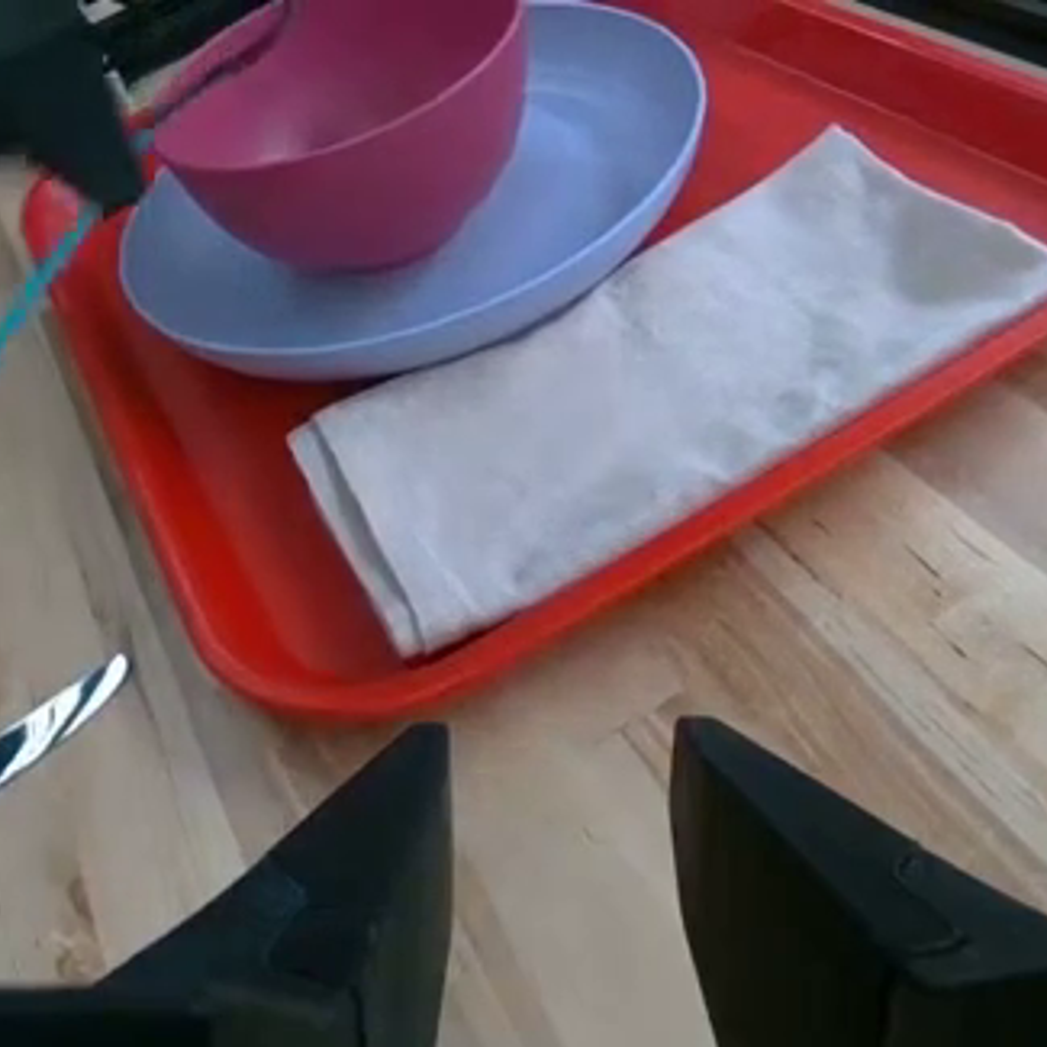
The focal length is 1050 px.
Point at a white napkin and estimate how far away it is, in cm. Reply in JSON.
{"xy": [513, 462], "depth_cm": 34.1}
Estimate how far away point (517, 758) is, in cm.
28.3
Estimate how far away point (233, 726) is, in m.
0.32
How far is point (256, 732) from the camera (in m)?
0.31
